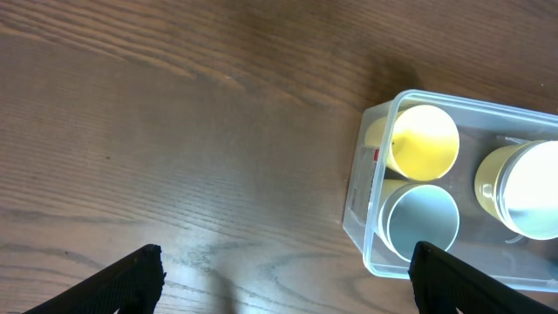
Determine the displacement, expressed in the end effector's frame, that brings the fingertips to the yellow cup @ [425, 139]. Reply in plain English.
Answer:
Using the gripper's own axes, the move from the fingertips to the yellow cup @ [425, 139] is 0.164m right, 0.050m down and 0.226m forward.
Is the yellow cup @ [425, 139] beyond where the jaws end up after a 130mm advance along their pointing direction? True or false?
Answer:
True
